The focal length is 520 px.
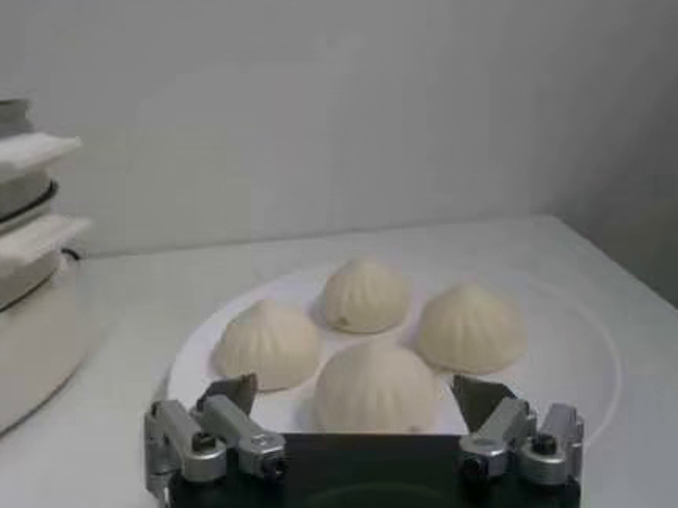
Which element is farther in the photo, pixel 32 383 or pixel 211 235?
pixel 211 235

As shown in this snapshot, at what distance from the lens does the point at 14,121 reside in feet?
1.142

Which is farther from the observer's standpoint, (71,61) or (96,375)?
(71,61)

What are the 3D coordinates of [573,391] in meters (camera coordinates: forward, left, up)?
(0.354, -0.162, -0.095)

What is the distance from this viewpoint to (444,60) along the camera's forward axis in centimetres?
61.1

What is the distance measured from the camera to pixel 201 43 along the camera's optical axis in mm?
595

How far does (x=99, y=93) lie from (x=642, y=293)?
0.633 metres

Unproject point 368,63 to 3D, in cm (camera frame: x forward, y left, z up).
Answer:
(60.8, -3.4, 22.4)

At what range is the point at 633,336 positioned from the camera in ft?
1.390

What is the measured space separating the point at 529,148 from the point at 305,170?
288 mm

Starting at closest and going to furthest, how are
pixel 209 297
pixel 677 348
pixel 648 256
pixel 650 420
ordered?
pixel 650 420
pixel 677 348
pixel 209 297
pixel 648 256

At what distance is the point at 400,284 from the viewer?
0.452m

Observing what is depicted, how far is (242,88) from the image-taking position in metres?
0.615

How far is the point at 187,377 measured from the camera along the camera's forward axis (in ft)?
1.198

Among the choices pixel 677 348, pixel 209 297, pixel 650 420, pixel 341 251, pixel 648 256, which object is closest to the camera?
pixel 650 420

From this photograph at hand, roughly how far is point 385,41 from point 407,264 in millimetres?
259

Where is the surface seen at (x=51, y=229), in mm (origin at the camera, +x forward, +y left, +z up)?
(357, 202, 17)

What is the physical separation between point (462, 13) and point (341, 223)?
0.288m

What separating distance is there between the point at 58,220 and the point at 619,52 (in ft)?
2.070

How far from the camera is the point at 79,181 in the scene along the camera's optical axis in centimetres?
65.6

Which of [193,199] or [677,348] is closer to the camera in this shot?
[677,348]

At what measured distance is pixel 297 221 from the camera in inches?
26.90

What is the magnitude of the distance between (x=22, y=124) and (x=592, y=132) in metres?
0.624
